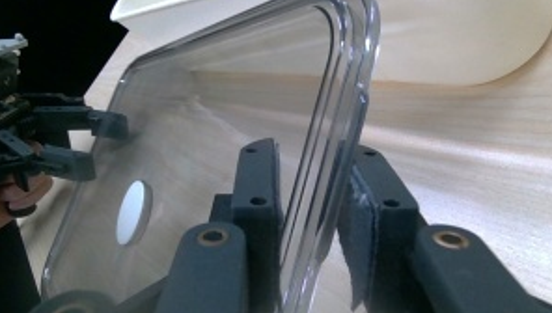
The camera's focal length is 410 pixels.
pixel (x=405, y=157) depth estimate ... 166 millimeters
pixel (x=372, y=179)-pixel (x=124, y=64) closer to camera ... pixel (x=372, y=179)
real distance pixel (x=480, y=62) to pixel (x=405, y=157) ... 45 millimeters
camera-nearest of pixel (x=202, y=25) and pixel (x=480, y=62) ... pixel (x=480, y=62)
